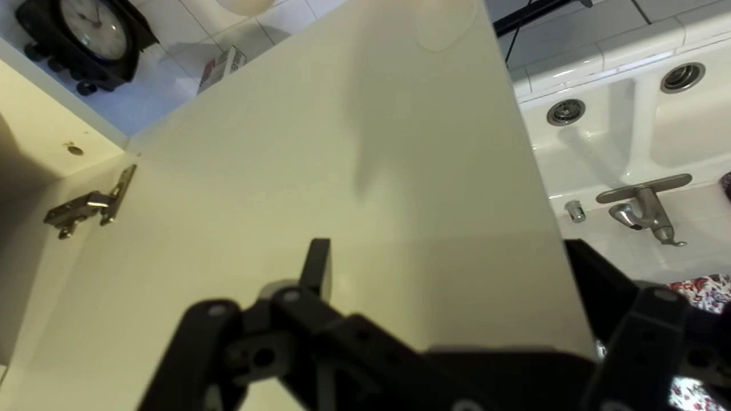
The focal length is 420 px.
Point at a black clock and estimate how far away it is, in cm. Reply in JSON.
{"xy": [92, 35], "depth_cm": 73.5}
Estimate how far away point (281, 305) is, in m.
0.111
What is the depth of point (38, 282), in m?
0.365
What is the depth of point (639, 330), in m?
0.094
